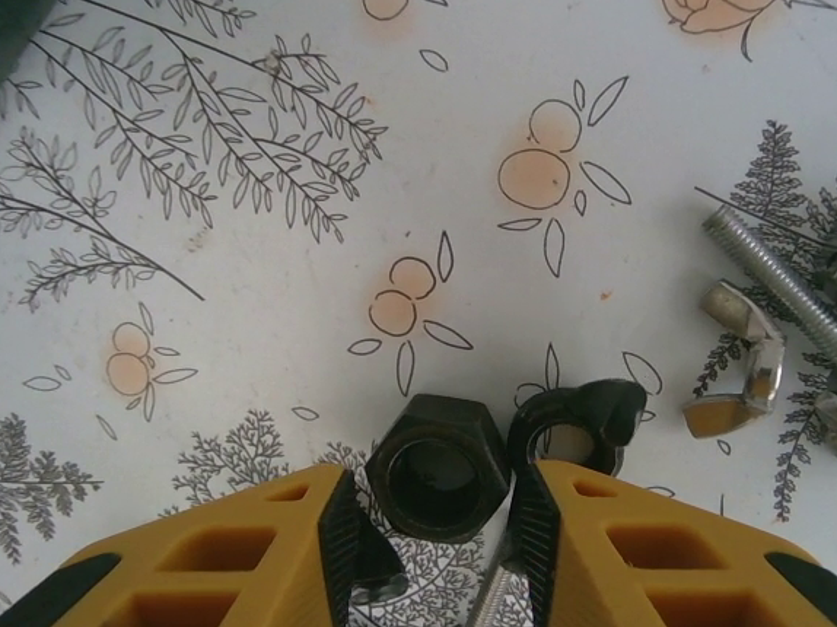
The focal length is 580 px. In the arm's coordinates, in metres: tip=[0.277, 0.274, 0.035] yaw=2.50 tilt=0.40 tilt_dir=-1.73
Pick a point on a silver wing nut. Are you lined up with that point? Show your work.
Silver wing nut: pixel (763, 365)
Spot straight below the gripper: (458, 448)
Gap right in the picture ~ 0.051 m
Gap up in the picture ~ 0.021 m
Picture right, in the arm's axes = (cos(yaw), sin(yaw)) = (cos(2.50), sin(2.50)) = (-0.801, 0.598)
Picture up, in the arm's axes = (-sin(yaw), cos(yaw)) = (-0.598, -0.801)
Move = gap right * picture right + gap up * picture up = 0.051 * (-0.801, 0.598) + 0.021 * (-0.598, -0.801) = (-0.053, 0.014) m
New position = tip + move = (0.277, 0.274) + (-0.053, 0.014) = (0.224, 0.288) m
Distance to move = sqrt((-0.053)**2 + 0.014**2) = 0.055 m
Lined up (within 0.02 m)? 0.055 >= 0.02, so no
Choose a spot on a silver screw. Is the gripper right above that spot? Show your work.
Silver screw: pixel (793, 298)
Spot straight below the gripper: (458, 448)
Gap right in the picture ~ 0.057 m
Gap up in the picture ~ 0.030 m
Picture right, in the arm's axes = (cos(yaw), sin(yaw)) = (cos(2.50), sin(2.50)) = (-0.801, 0.598)
Picture up, in the arm's axes = (-sin(yaw), cos(yaw)) = (-0.598, -0.801)
Move = gap right * picture right + gap up * picture up = 0.057 * (-0.801, 0.598) + 0.030 * (-0.598, -0.801) = (-0.064, 0.010) m
New position = tip + move = (0.277, 0.274) + (-0.064, 0.010) = (0.213, 0.284) m
Distance to move = sqrt((-0.064)**2 + 0.010**2) = 0.065 m
Lined up (within 0.02 m)? 0.065 >= 0.02, so no
